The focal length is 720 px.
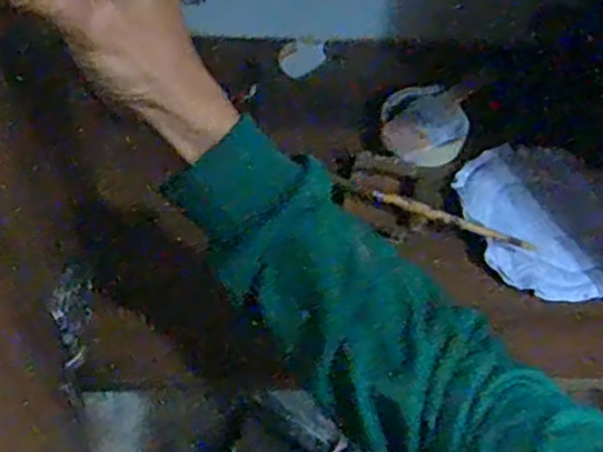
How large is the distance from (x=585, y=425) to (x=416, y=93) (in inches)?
17.16

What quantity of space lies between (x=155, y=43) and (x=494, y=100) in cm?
45.8

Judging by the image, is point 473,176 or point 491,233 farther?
point 473,176

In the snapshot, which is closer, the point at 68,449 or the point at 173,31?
the point at 173,31

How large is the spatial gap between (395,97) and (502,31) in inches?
4.89

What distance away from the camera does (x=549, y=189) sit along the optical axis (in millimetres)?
707

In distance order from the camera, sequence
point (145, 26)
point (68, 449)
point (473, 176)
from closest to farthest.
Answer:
point (145, 26)
point (68, 449)
point (473, 176)

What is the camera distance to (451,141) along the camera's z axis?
72.5 cm

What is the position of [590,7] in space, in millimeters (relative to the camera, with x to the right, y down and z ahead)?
(222, -169, 560)

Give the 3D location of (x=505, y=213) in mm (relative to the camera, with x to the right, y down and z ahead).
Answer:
(192, -12, 686)

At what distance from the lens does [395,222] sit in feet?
2.165

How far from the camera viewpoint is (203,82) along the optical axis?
35.1cm

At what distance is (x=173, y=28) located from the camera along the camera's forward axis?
1.104ft

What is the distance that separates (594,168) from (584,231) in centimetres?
6.2

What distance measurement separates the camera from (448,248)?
65.3 centimetres

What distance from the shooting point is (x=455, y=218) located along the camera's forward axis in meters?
0.641

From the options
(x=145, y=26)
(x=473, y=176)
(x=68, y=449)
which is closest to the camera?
(x=145, y=26)

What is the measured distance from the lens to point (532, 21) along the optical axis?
24.51 inches

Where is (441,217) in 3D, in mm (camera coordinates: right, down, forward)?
(124, -8, 645)

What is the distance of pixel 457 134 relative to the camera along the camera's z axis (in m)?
0.732

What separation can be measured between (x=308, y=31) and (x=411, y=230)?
10.85 inches

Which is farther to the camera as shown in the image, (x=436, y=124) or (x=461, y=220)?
(x=436, y=124)

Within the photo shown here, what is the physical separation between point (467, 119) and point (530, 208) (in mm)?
110
